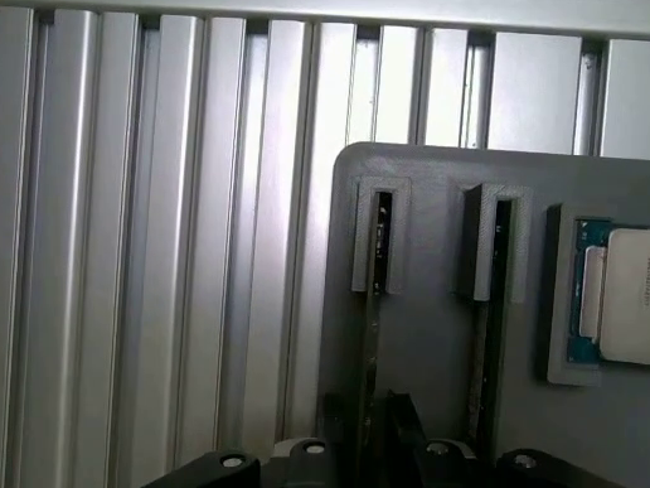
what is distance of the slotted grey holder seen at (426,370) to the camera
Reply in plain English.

Maybe 16.8 cm.

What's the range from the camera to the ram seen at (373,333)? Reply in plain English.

Looks like 15.8 cm.

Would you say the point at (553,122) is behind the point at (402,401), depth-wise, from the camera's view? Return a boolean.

True

